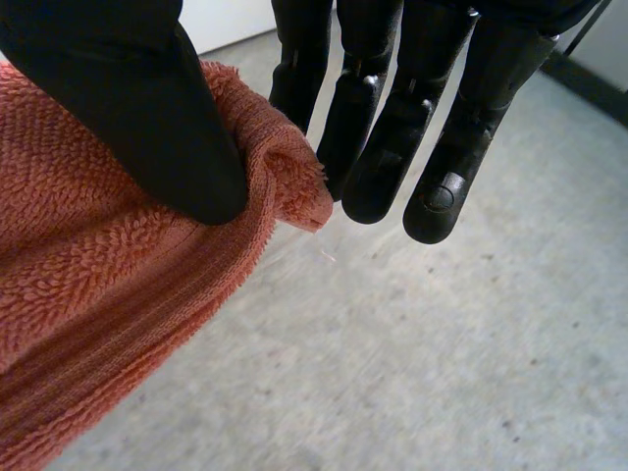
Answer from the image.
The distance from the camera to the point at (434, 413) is 61 cm.
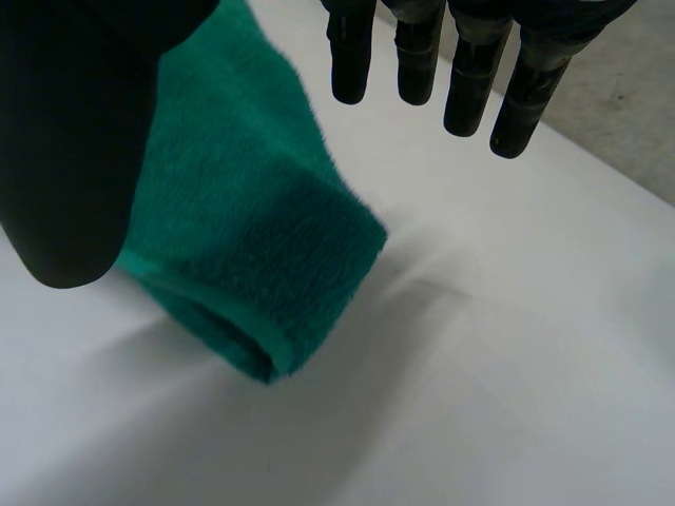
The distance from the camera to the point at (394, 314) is 21 cm.
